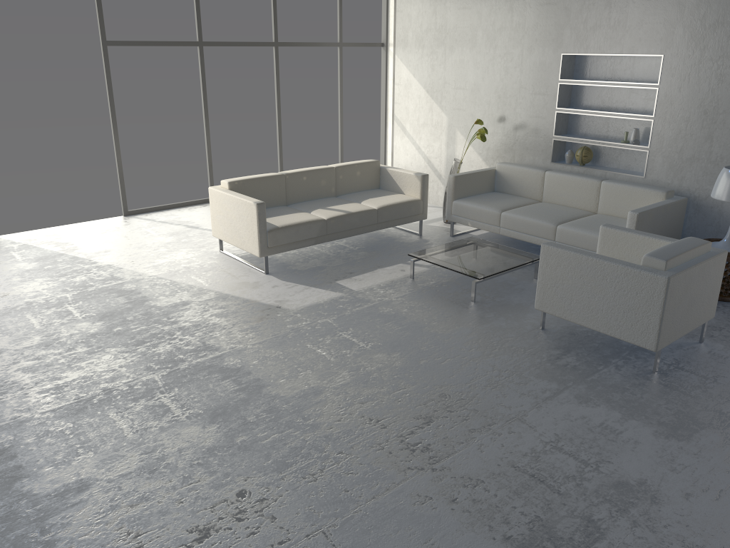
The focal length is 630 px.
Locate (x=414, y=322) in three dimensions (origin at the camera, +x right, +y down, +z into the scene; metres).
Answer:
(0.33, 0.32, 4.21)

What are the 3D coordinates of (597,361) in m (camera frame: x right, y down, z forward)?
(1.36, 0.51, 3.70)

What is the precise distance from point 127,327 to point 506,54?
4.33 meters

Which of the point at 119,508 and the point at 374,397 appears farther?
the point at 374,397

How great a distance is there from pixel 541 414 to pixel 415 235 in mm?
3204

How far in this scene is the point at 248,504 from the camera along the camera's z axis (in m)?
2.53

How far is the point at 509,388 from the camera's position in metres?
3.40

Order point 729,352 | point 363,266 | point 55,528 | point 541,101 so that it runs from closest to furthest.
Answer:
1. point 55,528
2. point 729,352
3. point 363,266
4. point 541,101

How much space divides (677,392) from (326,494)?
6.57 ft

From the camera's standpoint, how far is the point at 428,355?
3.76 m

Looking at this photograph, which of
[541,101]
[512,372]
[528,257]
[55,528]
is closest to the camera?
[55,528]

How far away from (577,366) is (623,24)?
316cm

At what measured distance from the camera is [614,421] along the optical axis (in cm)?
311

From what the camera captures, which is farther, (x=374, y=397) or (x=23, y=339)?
(x=23, y=339)

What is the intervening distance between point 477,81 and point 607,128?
1.44 meters

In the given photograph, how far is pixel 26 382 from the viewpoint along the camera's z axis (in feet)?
11.3

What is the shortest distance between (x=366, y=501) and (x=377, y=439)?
1.40 feet

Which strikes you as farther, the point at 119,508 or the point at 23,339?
the point at 23,339

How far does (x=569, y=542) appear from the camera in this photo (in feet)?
7.69

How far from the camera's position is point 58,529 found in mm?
2401

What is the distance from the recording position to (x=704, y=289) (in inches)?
145

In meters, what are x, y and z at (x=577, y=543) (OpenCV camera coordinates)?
(0.79, 1.00, 2.34)

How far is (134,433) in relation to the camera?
2.99 metres
